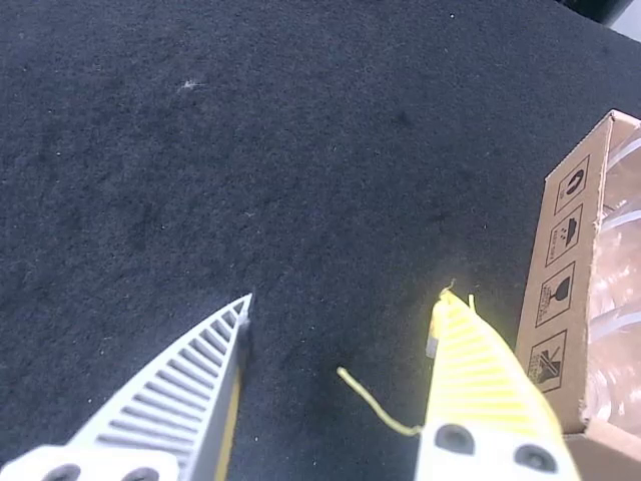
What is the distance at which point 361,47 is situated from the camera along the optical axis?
0.29 metres

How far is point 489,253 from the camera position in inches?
8.93

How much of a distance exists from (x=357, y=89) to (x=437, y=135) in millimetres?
54

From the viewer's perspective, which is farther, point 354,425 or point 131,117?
point 131,117

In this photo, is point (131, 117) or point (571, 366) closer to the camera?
point (571, 366)

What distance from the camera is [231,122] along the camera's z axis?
24.3cm

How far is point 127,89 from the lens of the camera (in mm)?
242

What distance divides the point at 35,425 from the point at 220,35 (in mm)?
222

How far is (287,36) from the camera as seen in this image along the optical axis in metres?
0.28

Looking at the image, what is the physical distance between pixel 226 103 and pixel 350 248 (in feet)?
0.35

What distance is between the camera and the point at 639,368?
0.21 meters

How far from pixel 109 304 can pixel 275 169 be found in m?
0.10

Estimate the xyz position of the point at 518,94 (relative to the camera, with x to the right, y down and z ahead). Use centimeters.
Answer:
(13.1, -8.8, 28.8)

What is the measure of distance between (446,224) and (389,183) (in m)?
0.04

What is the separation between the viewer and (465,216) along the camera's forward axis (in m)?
0.23

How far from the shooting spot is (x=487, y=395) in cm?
9.2

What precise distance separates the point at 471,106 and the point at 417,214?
0.09 meters

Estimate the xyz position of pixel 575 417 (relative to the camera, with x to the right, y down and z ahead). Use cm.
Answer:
(8.0, 5.5, 13.9)

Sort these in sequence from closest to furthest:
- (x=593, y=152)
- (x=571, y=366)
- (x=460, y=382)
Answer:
(x=460, y=382) < (x=571, y=366) < (x=593, y=152)

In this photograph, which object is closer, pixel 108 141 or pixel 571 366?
pixel 571 366

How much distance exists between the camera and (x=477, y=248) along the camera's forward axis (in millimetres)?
227

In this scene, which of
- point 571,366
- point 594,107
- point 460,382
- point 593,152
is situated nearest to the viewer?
point 460,382

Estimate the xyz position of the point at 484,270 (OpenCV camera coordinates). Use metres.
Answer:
(0.084, 0.017, 0.221)
